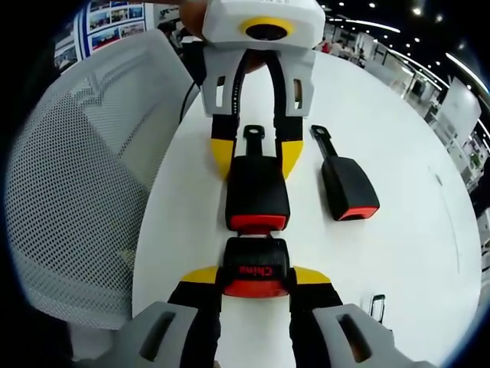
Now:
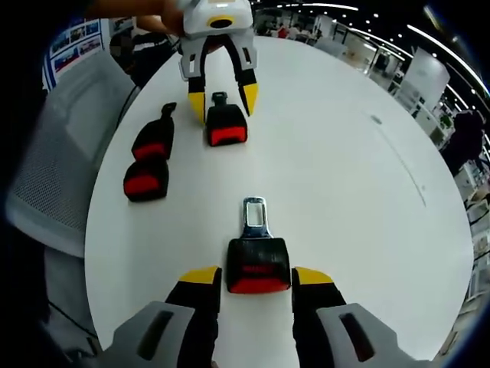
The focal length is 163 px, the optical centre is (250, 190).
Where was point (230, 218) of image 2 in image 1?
hidden
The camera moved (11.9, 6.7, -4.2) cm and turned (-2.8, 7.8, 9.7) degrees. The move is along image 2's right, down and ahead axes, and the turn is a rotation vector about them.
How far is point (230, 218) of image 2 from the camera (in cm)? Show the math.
Match in image 1: hidden, so can't triangulate
Depth by eye: about 16.3 cm
